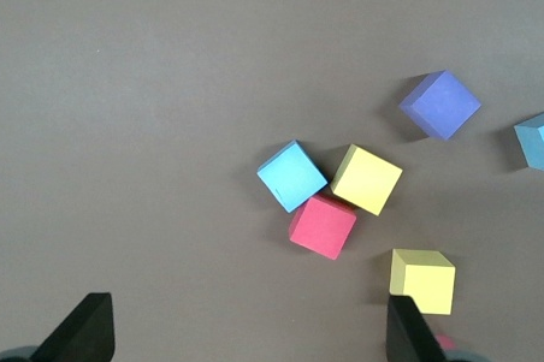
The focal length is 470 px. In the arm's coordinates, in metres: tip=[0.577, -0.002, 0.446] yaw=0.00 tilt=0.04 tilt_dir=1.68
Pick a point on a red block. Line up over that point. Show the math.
Red block: pixel (321, 223)
Where the gripper would land: (273, 186)
Gap right in the image ≈ 0.058 m
Gap up in the image ≈ -0.046 m
Image right, in the arm's axes = (cos(yaw), sin(yaw)) = (cos(0.00), sin(0.00)) = (1.000, 0.000)
Image up, in the arm's axes = (-sin(yaw), cos(yaw)) = (0.000, 1.000)
Move = gap right × image right + gap up × image up = 0.058 × (1.000, 0.000) + (-0.046) × (0.000, 1.000) = (0.058, -0.046) m
Goal = tip + move = (0.577, -0.002) + (0.058, -0.046) = (0.635, -0.048) m
Length of the move = √(0.058² + (-0.046)²) = 0.074 m
Lined up already (within 0.02 m)? 0.074 ≥ 0.02, so no
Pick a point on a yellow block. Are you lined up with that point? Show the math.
Yellow block: pixel (365, 179)
Where the gripper would land: (273, 186)
Gap right in the image ≈ 0.110 m
Gap up in the image ≈ 0.006 m
Image right, in the arm's axes = (cos(yaw), sin(yaw)) = (cos(0.00), sin(0.00)) = (1.000, 0.000)
Image up, in the arm's axes = (-sin(yaw), cos(yaw)) = (0.000, 1.000)
Move = gap right × image right + gap up × image up = 0.110 × (1.000, 0.000) + 0.006 × (0.000, 1.000) = (0.110, 0.006) m
Goal = tip + move = (0.577, -0.002) + (0.110, 0.006) = (0.687, 0.004) m
Length of the move = √(0.110² + 0.006²) = 0.110 m
Lined up (within 0.02 m)? 0.110 ≥ 0.02, so no
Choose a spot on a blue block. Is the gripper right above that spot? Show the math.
Blue block: pixel (290, 173)
Where the gripper would land: (273, 186)
Gap right in the image ≈ 0.021 m
Gap up in the image ≈ 0.015 m
Image right, in the arm's axes = (cos(yaw), sin(yaw)) = (cos(0.00), sin(0.00)) = (1.000, 0.000)
Image up, in the arm's axes = (-sin(yaw), cos(yaw)) = (0.000, 1.000)
Move = gap right × image right + gap up × image up = 0.021 × (1.000, 0.000) + 0.015 × (0.000, 1.000) = (0.021, 0.015) m
Goal = tip + move = (0.577, -0.002) + (0.021, 0.015) = (0.598, 0.013) m
Length of the move = √(0.021² + 0.015²) = 0.026 m
Lined up (within 0.02 m)? 0.026 ≥ 0.02, so no
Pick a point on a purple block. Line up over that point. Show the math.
Purple block: pixel (439, 105)
Where the gripper would land: (273, 186)
Gap right in the image ≈ 0.198 m
Gap up in the image ≈ 0.092 m
Image right, in the arm's axes = (cos(yaw), sin(yaw)) = (cos(0.00), sin(0.00)) = (1.000, 0.000)
Image up, in the arm's axes = (-sin(yaw), cos(yaw)) = (0.000, 1.000)
Move = gap right × image right + gap up × image up = 0.198 × (1.000, 0.000) + 0.092 × (0.000, 1.000) = (0.198, 0.092) m
Goal = tip + move = (0.577, -0.002) + (0.198, 0.092) = (0.775, 0.090) m
Length of the move = √(0.198² + 0.092²) = 0.218 m
Lined up already (within 0.02 m)? 0.218 ≥ 0.02, so no
